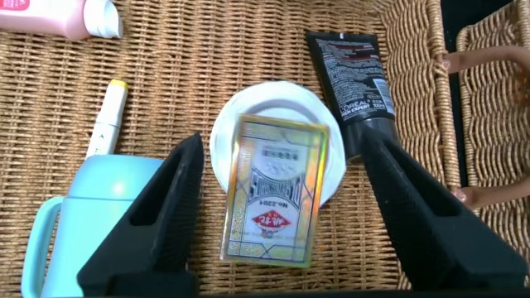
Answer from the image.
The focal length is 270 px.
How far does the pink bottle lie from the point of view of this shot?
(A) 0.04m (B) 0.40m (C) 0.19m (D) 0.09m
C
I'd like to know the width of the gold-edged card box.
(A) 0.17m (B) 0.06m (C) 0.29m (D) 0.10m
B
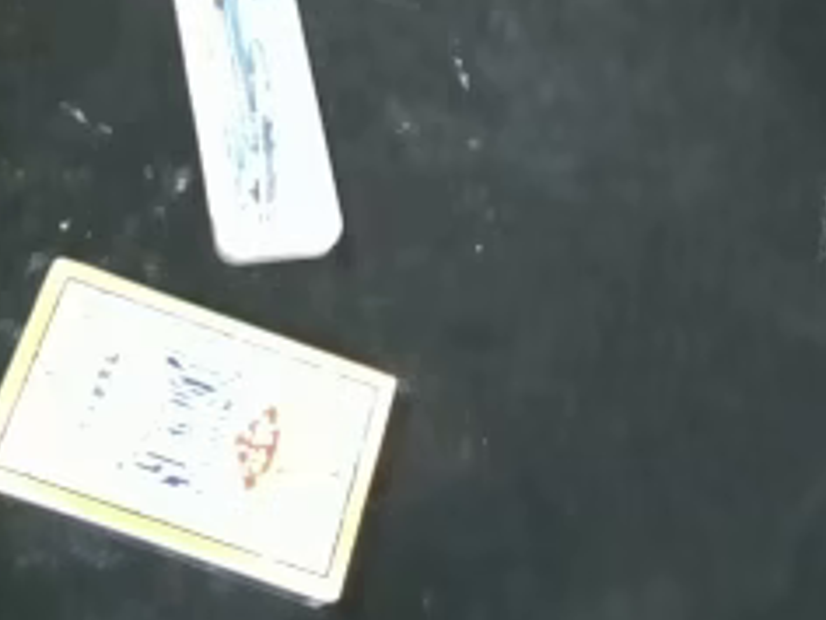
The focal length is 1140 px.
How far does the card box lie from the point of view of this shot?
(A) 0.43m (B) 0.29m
B
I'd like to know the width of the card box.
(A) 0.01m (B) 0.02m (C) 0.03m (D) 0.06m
D
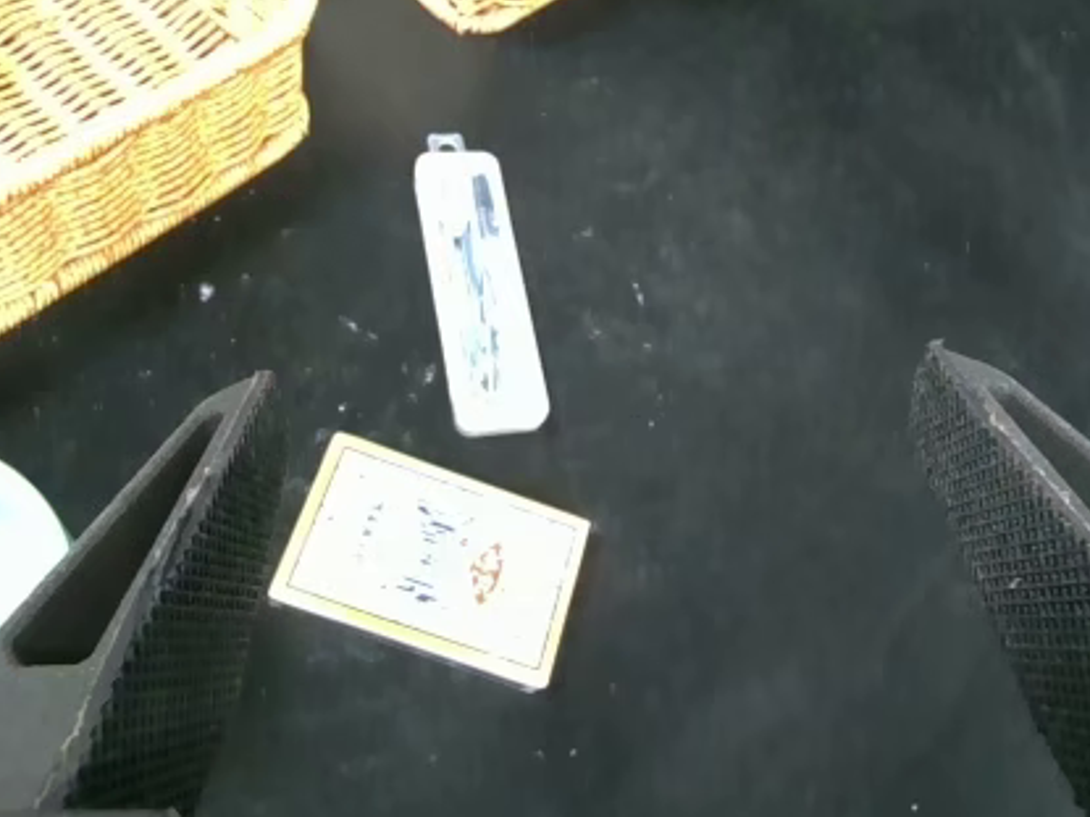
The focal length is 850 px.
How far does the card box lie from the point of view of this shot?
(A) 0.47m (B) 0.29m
B
